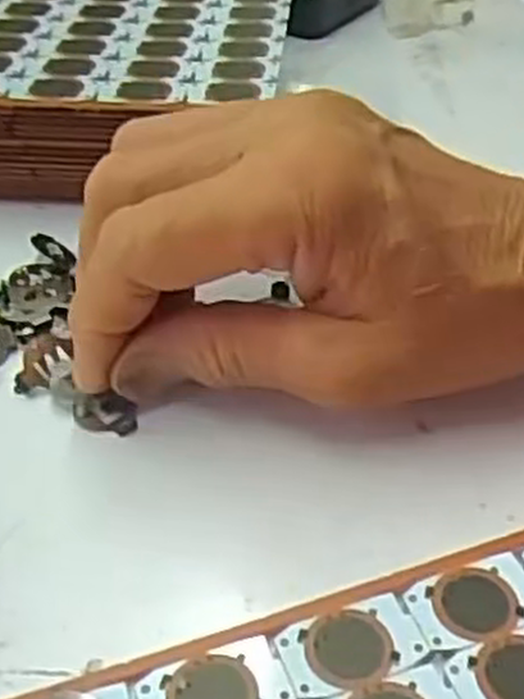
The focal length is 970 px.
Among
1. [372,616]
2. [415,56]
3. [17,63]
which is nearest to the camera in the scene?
[372,616]

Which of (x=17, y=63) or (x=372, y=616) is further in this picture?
(x=17, y=63)

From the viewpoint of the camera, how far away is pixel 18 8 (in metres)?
0.38

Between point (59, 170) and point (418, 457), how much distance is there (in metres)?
0.16

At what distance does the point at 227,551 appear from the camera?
228mm

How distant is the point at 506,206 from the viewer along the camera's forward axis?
0.23 m

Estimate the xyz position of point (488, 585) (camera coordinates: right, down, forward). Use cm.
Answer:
(5.0, 5.2, 21.7)

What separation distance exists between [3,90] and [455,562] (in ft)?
0.70

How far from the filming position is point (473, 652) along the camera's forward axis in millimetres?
205

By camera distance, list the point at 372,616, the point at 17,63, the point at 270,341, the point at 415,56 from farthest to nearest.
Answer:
the point at 415,56 → the point at 17,63 → the point at 270,341 → the point at 372,616

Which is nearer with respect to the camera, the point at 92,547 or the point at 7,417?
the point at 92,547

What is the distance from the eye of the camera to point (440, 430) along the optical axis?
0.849 ft

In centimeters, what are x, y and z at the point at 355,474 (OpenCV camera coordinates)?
(2.4, 3.2, 24.7)

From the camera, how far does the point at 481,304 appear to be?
224 millimetres

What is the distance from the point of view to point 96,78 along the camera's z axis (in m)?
0.33

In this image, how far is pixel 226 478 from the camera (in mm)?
246

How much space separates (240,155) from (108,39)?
0.16 m

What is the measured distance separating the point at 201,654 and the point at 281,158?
0.354ft

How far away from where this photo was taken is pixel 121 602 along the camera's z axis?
0.22 metres

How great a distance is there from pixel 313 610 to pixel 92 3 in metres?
0.27

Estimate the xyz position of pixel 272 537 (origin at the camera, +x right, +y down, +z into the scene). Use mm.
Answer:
(2, 44, 232)

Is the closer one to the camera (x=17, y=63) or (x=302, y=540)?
(x=302, y=540)

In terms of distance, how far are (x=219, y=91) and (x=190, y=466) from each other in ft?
0.45
